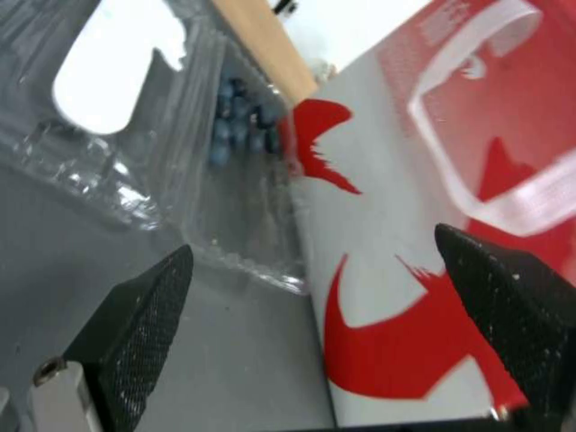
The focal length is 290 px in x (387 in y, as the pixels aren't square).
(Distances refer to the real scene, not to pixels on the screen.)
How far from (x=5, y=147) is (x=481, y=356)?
0.302 metres

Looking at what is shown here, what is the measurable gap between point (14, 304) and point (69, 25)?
13.1 cm

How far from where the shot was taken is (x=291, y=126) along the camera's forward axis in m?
0.366

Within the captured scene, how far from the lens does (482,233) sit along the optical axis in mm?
219

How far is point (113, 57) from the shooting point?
0.165 m

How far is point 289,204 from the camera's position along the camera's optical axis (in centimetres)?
34.2

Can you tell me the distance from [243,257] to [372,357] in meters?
0.133

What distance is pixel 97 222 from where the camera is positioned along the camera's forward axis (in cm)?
14.9

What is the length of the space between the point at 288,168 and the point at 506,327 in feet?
0.959

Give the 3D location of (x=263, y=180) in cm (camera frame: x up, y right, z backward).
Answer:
(3.1, -2.7, -30.9)

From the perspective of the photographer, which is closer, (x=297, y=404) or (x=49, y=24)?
(x=49, y=24)

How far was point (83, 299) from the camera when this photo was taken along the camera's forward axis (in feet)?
0.435

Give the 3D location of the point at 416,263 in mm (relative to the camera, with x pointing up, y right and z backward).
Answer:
(-28, 108, -248)

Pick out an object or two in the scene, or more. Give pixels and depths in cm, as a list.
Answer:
- bag [420,180]: 25.4 cm
- berries [240,119]: 30.6 cm

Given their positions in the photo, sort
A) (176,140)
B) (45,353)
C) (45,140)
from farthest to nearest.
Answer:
(176,140)
(45,140)
(45,353)

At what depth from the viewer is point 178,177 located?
8.17 inches

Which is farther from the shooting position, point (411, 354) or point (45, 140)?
point (411, 354)

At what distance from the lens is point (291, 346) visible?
255 millimetres
